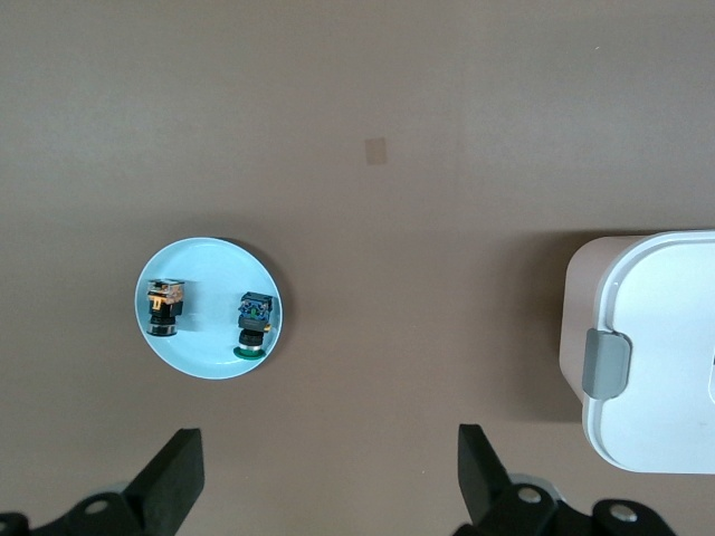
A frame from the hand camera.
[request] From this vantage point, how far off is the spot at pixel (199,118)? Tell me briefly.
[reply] The z-distance from the camera to the spot at pixel (199,118) is 49.5 cm.
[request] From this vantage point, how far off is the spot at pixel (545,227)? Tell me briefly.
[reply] The z-distance from the camera to the spot at pixel (545,227) is 50.8 cm.
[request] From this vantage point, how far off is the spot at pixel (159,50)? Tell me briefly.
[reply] The z-distance from the camera to the spot at pixel (159,50) is 47.9 cm.
